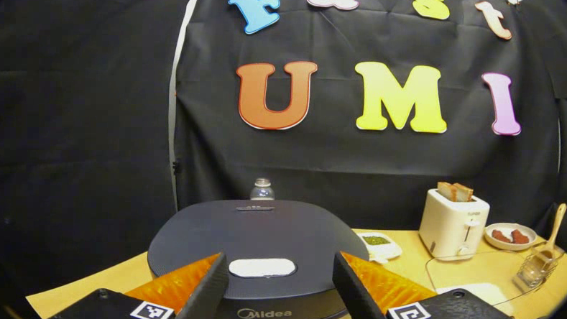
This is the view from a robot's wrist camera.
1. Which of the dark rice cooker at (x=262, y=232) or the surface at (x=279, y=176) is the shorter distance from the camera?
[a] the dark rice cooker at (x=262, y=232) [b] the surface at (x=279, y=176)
[a] the dark rice cooker at (x=262, y=232)
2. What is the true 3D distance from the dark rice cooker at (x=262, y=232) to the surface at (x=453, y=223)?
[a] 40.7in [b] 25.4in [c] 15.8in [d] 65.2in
[c] 15.8in
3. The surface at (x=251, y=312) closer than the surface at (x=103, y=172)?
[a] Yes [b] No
[a] Yes
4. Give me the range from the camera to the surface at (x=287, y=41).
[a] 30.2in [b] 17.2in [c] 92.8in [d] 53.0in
[a] 30.2in
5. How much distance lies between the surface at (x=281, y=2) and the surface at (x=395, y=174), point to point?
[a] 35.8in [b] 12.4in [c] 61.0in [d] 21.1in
[a] 35.8in
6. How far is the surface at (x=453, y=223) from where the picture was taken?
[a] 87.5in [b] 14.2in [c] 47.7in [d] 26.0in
[b] 14.2in
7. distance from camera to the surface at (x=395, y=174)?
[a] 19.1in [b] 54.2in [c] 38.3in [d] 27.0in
[d] 27.0in
